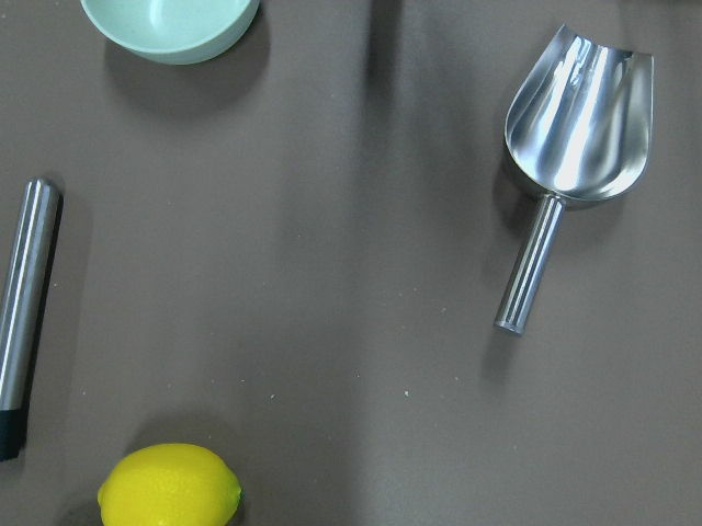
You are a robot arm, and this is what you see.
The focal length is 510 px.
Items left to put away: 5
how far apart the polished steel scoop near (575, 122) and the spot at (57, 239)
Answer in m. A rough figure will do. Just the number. 0.40
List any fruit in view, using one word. Lemon
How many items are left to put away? There are 5 items left to put away.
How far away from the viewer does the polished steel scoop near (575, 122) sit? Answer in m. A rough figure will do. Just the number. 0.36
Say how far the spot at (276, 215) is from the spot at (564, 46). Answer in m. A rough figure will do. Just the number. 0.24
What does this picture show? A shiny metal scoop, a yellow lemon, a metal rod with a dark end and a pale green bowl sit on a grey-brown surface.
